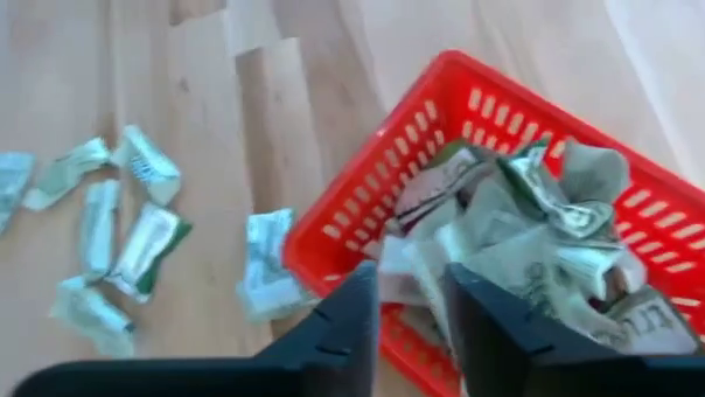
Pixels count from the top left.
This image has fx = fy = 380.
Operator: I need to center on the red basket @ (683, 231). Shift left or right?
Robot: Right
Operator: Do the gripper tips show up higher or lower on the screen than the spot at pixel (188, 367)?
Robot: Higher
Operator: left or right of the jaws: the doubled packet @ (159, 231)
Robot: Left
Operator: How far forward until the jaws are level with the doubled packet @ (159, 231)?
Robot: Approx. 0.104 m
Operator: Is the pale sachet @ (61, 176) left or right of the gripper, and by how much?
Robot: Left by 0.216 m
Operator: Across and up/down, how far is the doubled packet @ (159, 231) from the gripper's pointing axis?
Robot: Left by 0.138 m, down by 0.032 m
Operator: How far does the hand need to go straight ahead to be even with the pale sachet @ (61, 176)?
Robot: Approx. 0.138 m
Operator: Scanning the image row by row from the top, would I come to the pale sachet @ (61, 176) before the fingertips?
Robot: Yes
